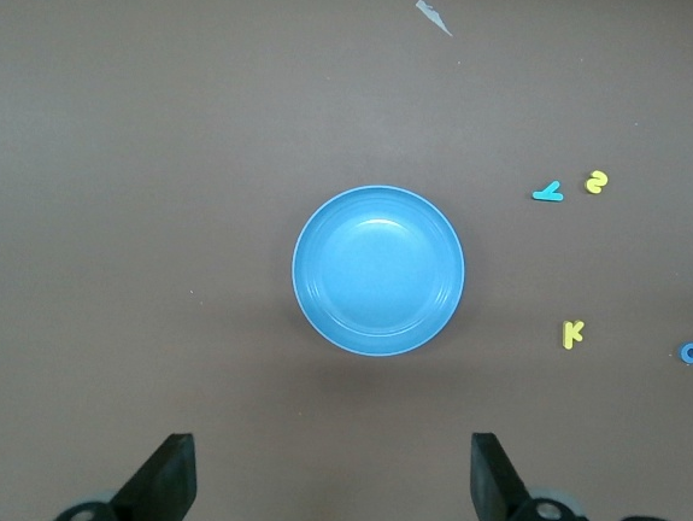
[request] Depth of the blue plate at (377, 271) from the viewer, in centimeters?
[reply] 55.2 centimeters.
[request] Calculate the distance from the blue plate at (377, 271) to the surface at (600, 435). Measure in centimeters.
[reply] 34.3 centimeters.
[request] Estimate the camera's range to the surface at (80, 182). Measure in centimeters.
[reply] 57.7 centimeters.
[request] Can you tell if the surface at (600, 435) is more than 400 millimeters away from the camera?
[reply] Yes.
